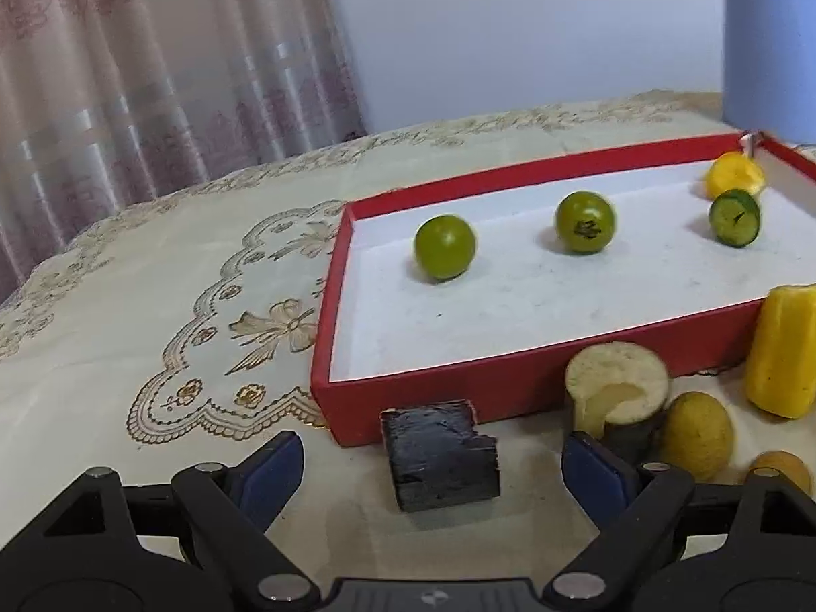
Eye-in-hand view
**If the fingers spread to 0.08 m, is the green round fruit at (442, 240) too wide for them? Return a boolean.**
false

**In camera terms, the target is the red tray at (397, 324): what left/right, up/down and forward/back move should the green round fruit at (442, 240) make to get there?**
left 0.023 m, down 0.045 m, back 0.011 m

